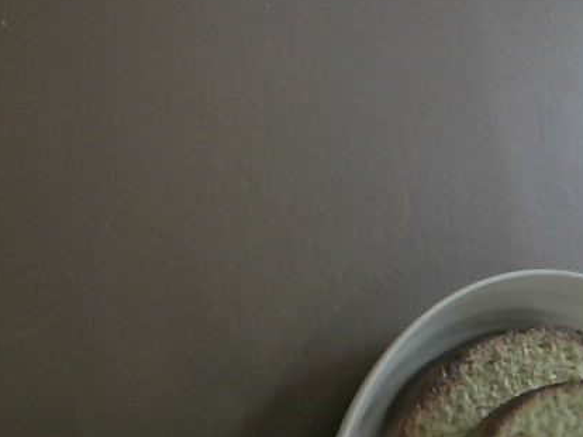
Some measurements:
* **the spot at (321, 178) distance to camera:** 9.7 inches.
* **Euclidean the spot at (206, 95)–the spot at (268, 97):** 0.9 inches.
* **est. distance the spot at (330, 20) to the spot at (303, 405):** 6.1 inches.
